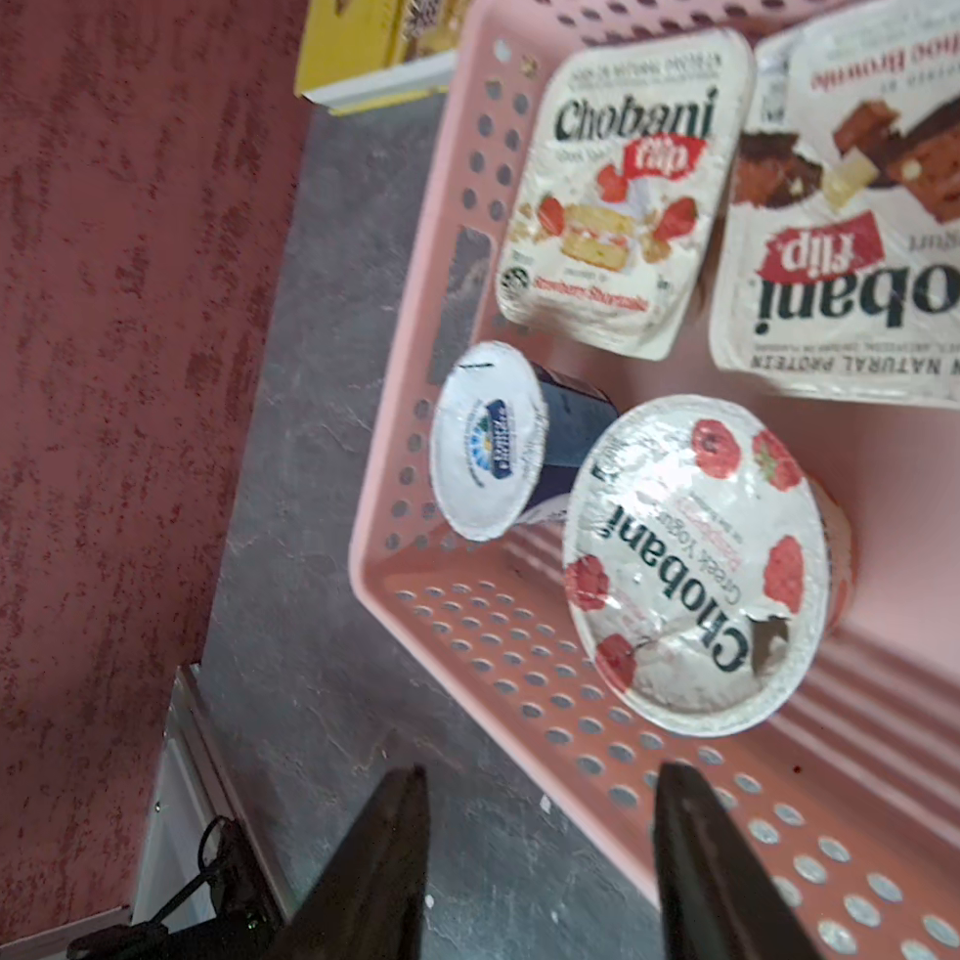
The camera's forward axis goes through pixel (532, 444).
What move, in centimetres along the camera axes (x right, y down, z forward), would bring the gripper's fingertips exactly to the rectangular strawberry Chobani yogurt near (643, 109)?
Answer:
(4.3, -16.5, 15.4)
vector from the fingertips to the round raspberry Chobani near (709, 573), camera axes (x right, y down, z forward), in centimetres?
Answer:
(5.5, -1.0, 11.0)
